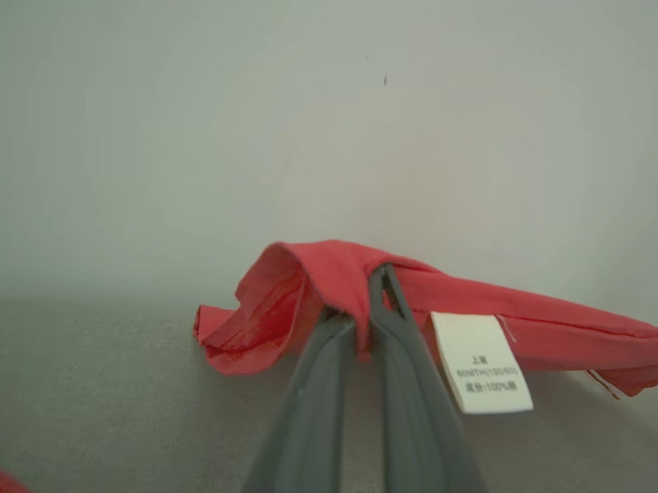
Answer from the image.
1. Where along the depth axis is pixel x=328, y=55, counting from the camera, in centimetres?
34.0 centimetres or so.
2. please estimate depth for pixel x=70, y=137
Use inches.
The camera is 13.1 inches from pixel x=70, y=137.
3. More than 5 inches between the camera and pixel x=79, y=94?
yes
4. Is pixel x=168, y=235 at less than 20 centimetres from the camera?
no
